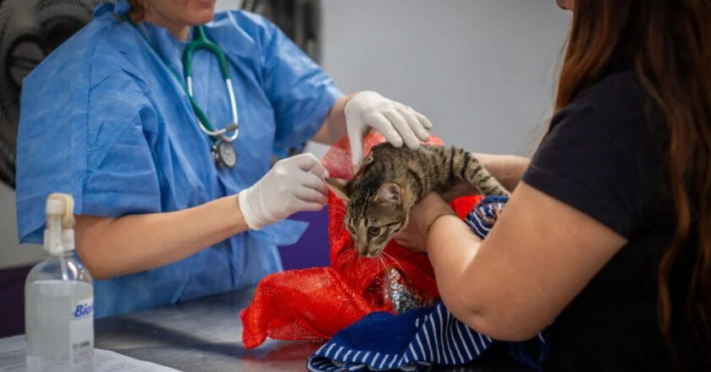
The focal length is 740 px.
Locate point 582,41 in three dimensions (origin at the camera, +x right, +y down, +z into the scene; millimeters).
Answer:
(268, -170, 873)

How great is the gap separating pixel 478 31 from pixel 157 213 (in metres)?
1.83

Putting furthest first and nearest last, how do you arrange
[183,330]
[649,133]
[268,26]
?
[268,26]
[183,330]
[649,133]

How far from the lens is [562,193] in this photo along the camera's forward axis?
78 cm

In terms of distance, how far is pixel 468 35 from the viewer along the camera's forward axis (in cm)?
291

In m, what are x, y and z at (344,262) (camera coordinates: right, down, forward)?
(-0.02, 0.13, 1.25)

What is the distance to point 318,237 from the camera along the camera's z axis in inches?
92.9

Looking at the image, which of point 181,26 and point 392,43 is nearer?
point 181,26

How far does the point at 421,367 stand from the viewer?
105 cm

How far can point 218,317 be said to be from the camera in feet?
4.73

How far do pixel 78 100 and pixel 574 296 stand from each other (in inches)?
39.4

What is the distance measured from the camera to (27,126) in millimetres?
1454

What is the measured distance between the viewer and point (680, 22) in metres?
0.81

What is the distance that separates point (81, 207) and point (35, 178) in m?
0.13

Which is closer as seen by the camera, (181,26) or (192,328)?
(192,328)

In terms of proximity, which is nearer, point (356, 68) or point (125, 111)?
point (125, 111)

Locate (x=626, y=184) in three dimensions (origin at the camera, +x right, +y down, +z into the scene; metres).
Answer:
(0.29, 0.00, 0.78)

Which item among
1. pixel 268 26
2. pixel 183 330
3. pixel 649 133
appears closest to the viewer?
pixel 649 133

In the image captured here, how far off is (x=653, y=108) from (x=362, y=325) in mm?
512

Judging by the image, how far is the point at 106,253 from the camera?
55.0 inches

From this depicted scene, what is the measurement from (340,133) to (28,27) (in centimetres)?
80

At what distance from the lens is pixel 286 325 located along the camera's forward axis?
1.23 m

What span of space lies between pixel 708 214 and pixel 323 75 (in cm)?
125
